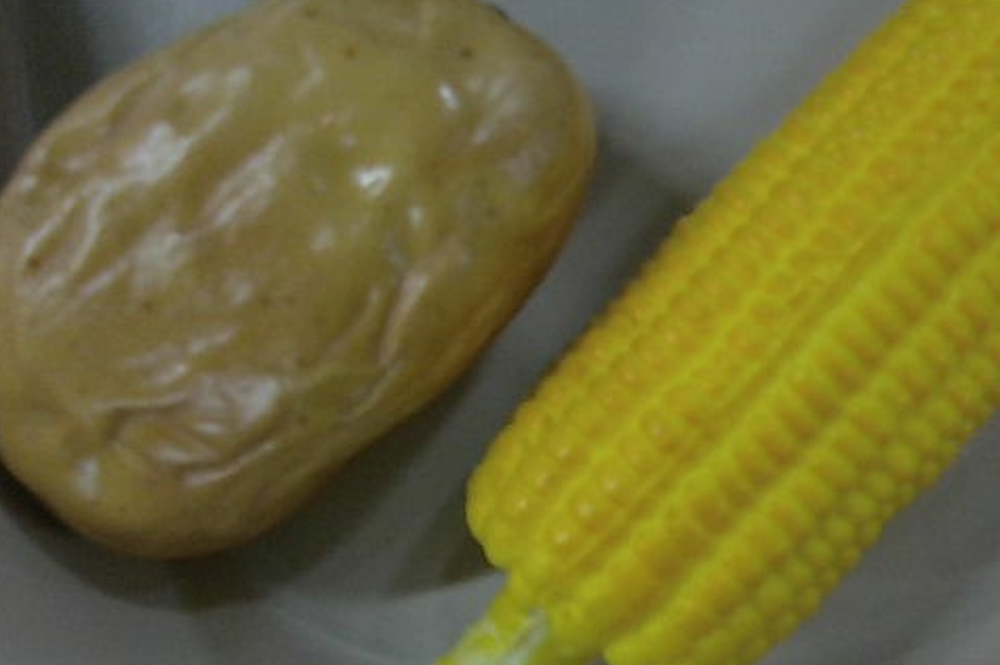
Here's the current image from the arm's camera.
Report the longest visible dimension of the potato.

approx. 8.9 cm

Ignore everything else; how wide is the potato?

approx. 5.8 cm

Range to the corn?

approx. 12.5 cm

